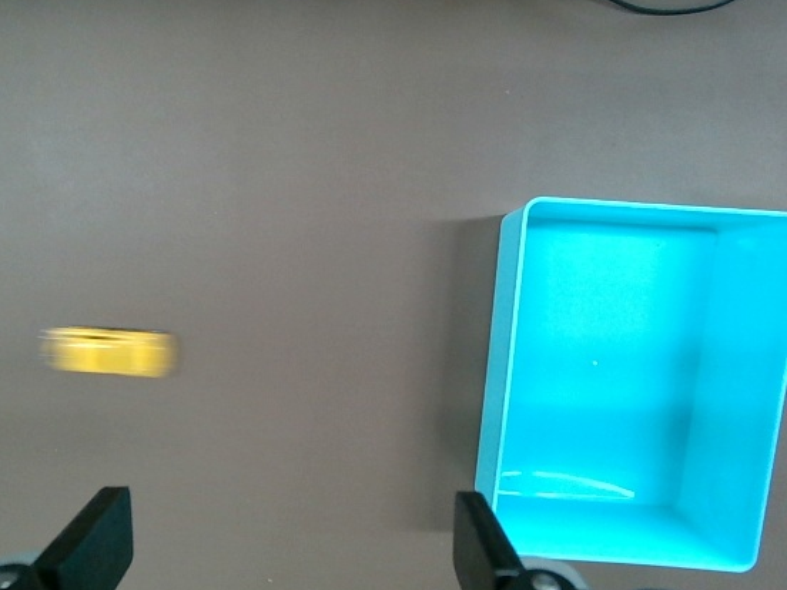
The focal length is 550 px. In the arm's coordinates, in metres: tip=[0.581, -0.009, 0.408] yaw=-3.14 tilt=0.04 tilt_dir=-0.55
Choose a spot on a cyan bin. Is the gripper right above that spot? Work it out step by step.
Cyan bin: at (499, 386)
Going straight down, the gripper lands at: (334, 322)
Error right in the image ≈ 0.154 m
Error up in the image ≈ -0.052 m
Image right, in the arm's axes = (cos(yaw), sin(yaw)) = (cos(-3.14), sin(-3.14)) = (-1.000, -0.002)
Image up, in the arm's axes = (-sin(yaw), cos(yaw)) = (0.002, -1.000)
Move = error right × image right + error up × image up = 0.154 × (-1.000, -0.002) + (-0.052) × (0.002, -1.000) = (-0.154, 0.052) m
New position = tip + move = (0.581, -0.009) + (-0.154, 0.052) = (0.427, 0.043) m
Length of the move = √((-0.154)² + 0.052²) = 0.163 m
Lined up (within 0.02 m)? 0.163 ≥ 0.02, so no
